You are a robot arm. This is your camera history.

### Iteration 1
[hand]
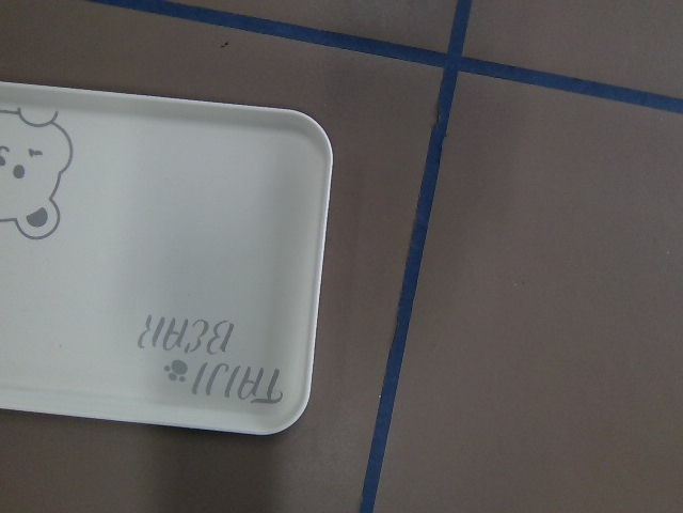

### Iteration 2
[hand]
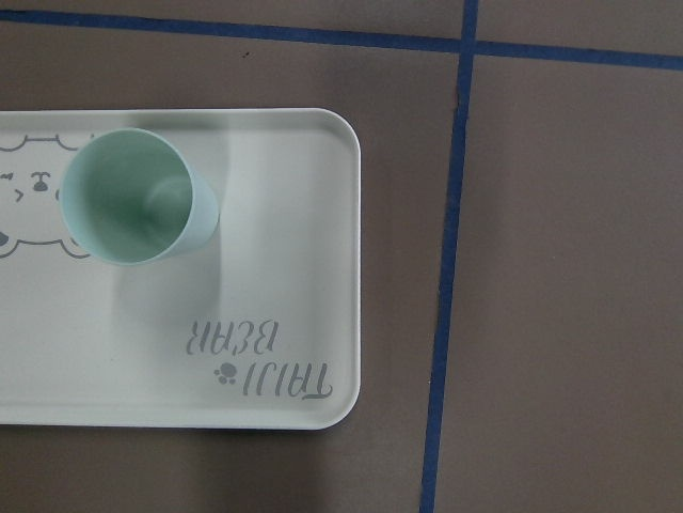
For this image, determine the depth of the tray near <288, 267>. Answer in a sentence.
It's roughly 352 millimeters from the lens.
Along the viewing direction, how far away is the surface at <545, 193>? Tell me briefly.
Depth: 350 millimeters.
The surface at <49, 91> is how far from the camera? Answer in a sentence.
It's about 361 millimeters away.
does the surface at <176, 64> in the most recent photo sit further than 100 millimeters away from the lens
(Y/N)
Y
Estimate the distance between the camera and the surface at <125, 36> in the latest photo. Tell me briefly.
About 361 millimeters.
